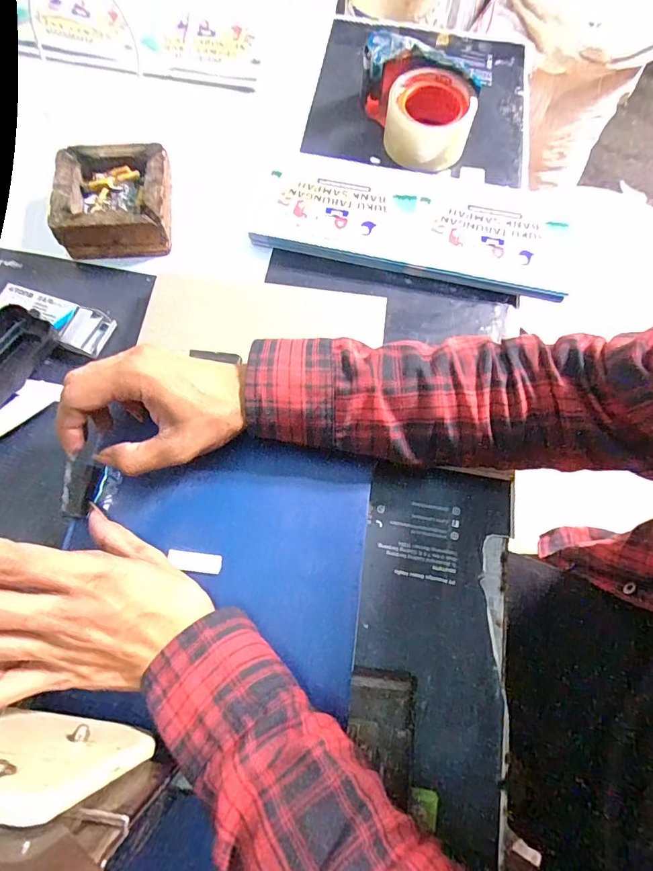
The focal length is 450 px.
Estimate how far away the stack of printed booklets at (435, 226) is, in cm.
43.5
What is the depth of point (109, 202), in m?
0.397
